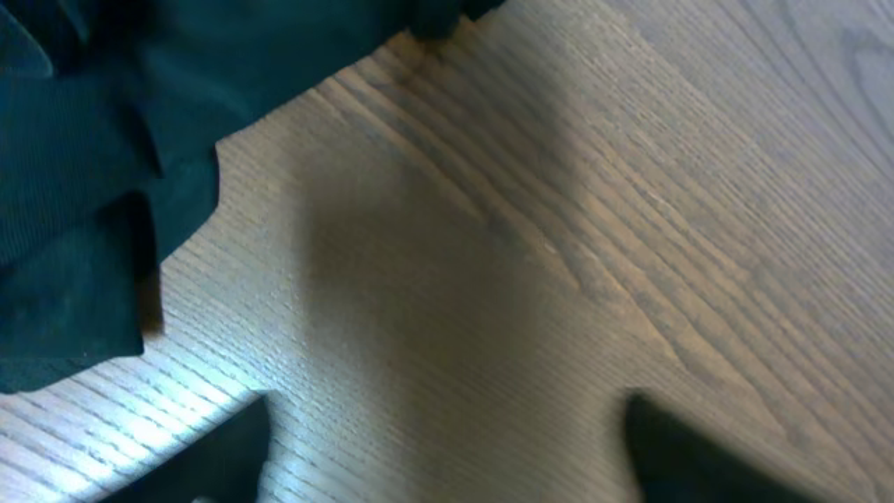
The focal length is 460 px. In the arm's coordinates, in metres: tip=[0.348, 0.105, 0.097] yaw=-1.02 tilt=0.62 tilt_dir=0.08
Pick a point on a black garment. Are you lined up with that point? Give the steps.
Black garment: pixel (137, 77)
Where the gripper would land, going straight down: (371, 351)
Offset right in the picture ~ -0.089 m
Offset up in the picture ~ 0.102 m
Picture right, in the arm's axes = (cos(yaw), sin(yaw)) = (cos(-1.02), sin(-1.02)) = (0.523, -0.852)
Picture up, in the arm's axes = (-sin(yaw), cos(yaw)) = (0.852, 0.523)
Move = offset right * picture right + offset up * picture up = -0.089 * (0.523, -0.852) + 0.102 * (0.852, 0.523) = (0.040, 0.129) m
Goal = tip + move = (0.348, 0.105) + (0.040, 0.129) = (0.388, 0.234) m
Length of the move = sqrt(0.040**2 + 0.129**2) = 0.135 m
Lined up (within 0.02 m)? 0.135 >= 0.02, so no
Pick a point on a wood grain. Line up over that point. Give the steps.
Wood grain: pixel (553, 217)
Where the gripper would land, going straight down: (371, 351)
Offset right in the picture ~ 0.089 m
Offset up in the picture ~ 0.064 m
Picture right, in the arm's axes = (cos(yaw), sin(yaw)) = (cos(-1.02), sin(-1.02)) = (0.523, -0.852)
Picture up, in the arm's axes = (-sin(yaw), cos(yaw)) = (0.852, 0.523)
Move = offset right * picture right + offset up * picture up = 0.089 * (0.523, -0.852) + 0.064 * (0.852, 0.523) = (0.101, -0.042) m
Goal = tip + move = (0.348, 0.105) + (0.101, -0.042) = (0.449, 0.063) m
Length of the move = sqrt(0.101**2 + (-0.042)**2) = 0.109 m
Already lined up (within 0.02 m)? 0.109 >= 0.02, so no
